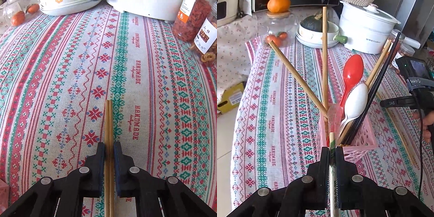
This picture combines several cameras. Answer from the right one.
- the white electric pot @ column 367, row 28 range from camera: 437 millimetres
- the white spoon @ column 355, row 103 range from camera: 195 millimetres
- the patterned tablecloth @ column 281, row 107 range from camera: 316 millimetres
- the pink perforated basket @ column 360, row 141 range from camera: 229 millimetres
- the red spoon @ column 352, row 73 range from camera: 180 millimetres
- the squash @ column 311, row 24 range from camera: 423 millimetres
